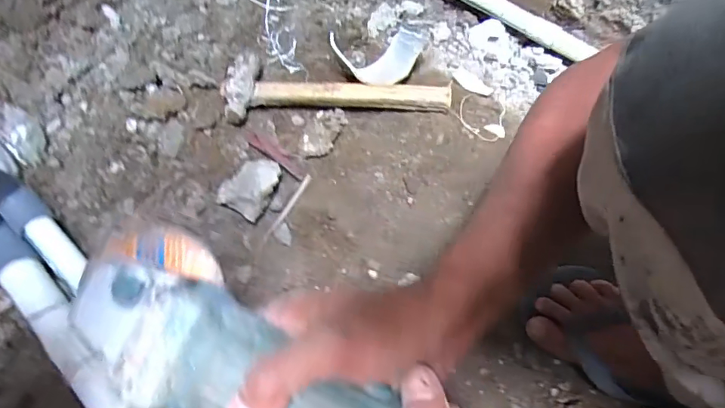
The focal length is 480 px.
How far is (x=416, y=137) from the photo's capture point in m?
0.658

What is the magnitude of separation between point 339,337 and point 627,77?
17.4 centimetres

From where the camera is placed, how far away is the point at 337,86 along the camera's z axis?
2.183 feet

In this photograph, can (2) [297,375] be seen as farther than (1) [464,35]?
No

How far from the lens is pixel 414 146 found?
0.654 metres

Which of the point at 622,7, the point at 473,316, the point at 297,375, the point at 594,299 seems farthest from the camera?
the point at 622,7

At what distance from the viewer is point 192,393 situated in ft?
0.814

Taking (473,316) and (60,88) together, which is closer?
(473,316)

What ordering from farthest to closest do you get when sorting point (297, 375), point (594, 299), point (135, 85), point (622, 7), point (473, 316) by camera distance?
1. point (135, 85)
2. point (622, 7)
3. point (594, 299)
4. point (473, 316)
5. point (297, 375)

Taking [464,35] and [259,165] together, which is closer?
[259,165]

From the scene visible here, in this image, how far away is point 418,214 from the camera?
1.997 feet

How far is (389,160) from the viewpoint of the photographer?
65.3cm

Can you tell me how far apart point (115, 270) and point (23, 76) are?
62.2 cm

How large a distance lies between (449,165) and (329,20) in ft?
1.086

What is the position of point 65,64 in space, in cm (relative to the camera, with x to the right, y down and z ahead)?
(-46.1, -21.6, 74.8)

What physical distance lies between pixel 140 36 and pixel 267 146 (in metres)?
0.292

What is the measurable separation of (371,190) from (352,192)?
0.083ft

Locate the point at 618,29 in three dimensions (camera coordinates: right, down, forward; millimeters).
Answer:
(351, -239, 659)

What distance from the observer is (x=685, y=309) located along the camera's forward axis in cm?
21.5

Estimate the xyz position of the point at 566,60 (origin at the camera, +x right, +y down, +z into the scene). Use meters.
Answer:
(0.293, -0.206, 0.693)

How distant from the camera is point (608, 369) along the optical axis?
505mm

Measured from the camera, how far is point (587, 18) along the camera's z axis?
67.8 cm

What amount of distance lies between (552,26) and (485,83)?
0.400 feet
